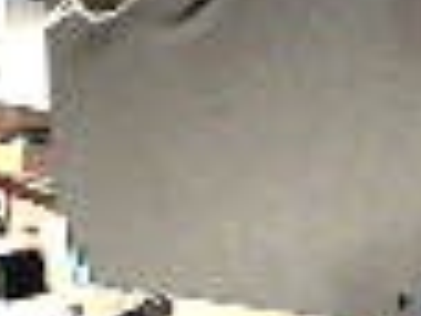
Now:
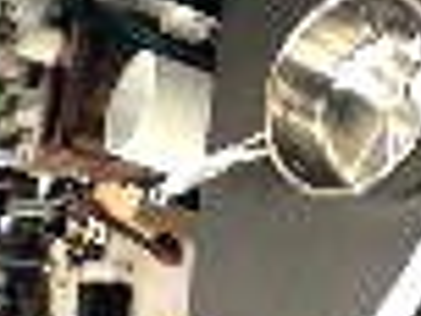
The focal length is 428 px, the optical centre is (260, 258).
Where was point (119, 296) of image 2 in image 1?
[32, 264]
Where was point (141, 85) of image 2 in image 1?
out of view
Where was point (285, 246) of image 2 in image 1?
[118, 95]
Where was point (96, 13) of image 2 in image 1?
out of view
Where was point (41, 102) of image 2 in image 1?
out of view
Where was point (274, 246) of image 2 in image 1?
[110, 100]
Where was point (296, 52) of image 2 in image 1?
out of view
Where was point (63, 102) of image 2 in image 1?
out of view
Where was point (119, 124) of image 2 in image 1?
out of view
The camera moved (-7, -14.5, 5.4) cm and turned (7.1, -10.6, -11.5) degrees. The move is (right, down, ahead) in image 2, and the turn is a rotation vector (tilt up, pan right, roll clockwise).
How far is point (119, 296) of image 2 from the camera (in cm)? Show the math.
Same point in image 1: (32, 264)
Lens distortion: too large to triangulate
Depth by eye ≈ 277.0 cm
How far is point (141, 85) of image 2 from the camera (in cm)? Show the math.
Same point in image 1: out of view, so can't triangulate
Depth by eye ≈ 111.6 cm
